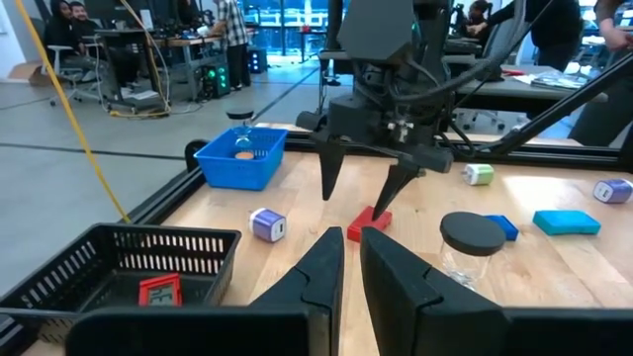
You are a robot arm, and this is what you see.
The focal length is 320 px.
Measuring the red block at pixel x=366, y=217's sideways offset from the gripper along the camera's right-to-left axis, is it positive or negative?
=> Negative.
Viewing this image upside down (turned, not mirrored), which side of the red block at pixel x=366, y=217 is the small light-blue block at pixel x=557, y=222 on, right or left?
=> Left.
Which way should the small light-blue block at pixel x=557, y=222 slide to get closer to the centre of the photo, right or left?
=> Left.
